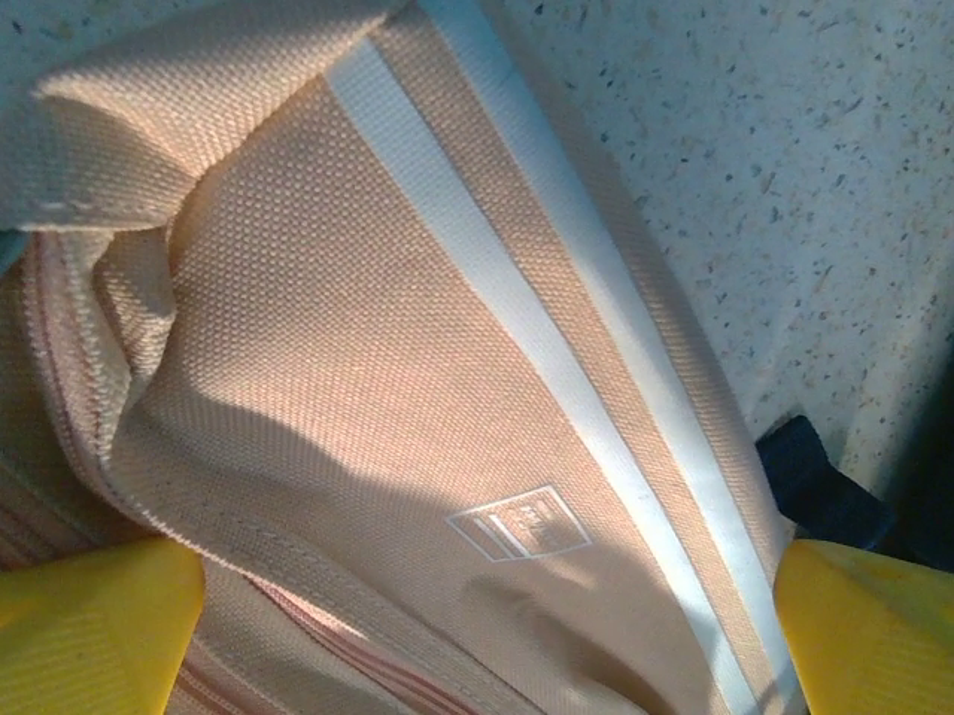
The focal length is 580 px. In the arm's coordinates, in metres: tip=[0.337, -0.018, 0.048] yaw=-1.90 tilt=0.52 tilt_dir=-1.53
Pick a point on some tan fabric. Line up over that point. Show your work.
Tan fabric: pixel (283, 380)
Going straight down, the gripper lands at: (422, 493)
Gap right in the picture ≈ -0.025 m
Gap up in the picture ≈ 0.029 m
Picture right, in the arm's axes = (cos(yaw), sin(yaw)) = (cos(-1.90), sin(-1.90)) = (-0.323, -0.946)
Picture up, in the arm's axes = (-sin(yaw), cos(yaw)) = (0.946, -0.323)
Move = gap right · picture right + gap up · picture up = -0.025 · (-0.323, -0.946) + 0.029 · (0.946, -0.323) = (0.036, 0.014) m
New position = tip + move = (0.337, -0.018) + (0.036, 0.014) = (0.373, -0.004) m
Distance to move = √(0.036² + 0.014²) = 0.039 m
Lined up already (within 0.02 m)? 0.039 ≥ 0.02, so no
